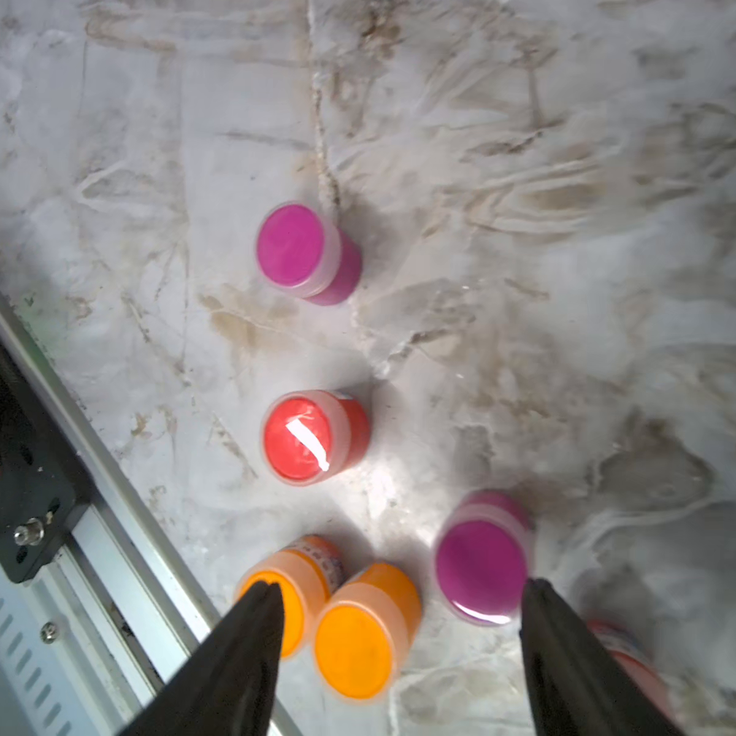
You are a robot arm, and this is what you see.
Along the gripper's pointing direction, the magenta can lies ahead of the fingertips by 27 millimetres.
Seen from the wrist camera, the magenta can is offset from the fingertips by 24 millimetres to the right.
